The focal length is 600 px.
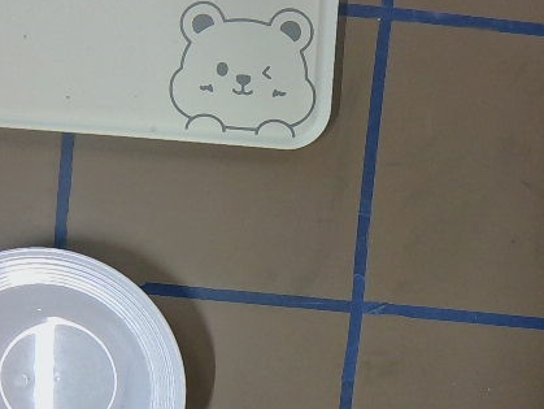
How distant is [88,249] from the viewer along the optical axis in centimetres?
51.0

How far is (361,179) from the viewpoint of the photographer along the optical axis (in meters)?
0.49

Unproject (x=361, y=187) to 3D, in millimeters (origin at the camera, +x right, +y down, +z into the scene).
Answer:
(74, -14, 494)

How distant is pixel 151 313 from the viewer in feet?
1.55

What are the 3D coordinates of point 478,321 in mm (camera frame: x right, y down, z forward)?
(172, 98, 488)

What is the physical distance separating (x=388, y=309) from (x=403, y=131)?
0.484 ft

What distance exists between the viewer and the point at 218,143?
1.621 ft

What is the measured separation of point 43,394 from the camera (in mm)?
507

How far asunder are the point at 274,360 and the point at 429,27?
0.30 meters

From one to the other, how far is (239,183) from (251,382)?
0.17 metres

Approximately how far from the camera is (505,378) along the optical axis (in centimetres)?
48.7

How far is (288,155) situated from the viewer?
19.57 inches

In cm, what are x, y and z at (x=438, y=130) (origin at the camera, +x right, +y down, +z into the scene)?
(13.6, -6.1, 48.9)

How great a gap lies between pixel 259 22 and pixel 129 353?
0.934 feet

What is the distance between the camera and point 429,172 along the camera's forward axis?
490 millimetres

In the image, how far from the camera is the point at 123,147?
0.51m

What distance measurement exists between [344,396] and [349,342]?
0.05 m

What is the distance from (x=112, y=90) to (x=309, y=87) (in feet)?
0.52
